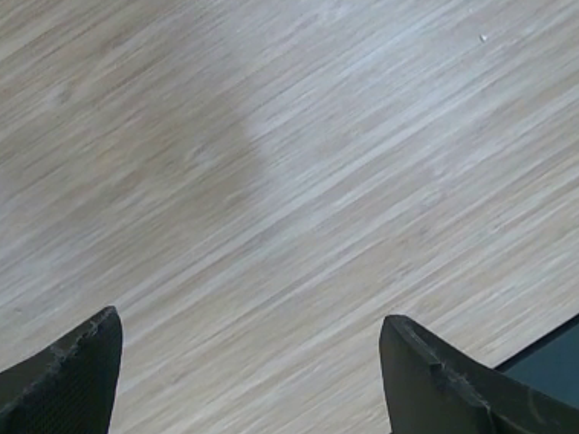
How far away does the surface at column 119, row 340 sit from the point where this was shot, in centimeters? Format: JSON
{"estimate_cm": 14.7}

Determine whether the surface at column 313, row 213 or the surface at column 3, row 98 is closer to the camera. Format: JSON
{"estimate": "surface at column 3, row 98"}

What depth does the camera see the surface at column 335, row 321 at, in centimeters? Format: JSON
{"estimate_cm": 27.2}

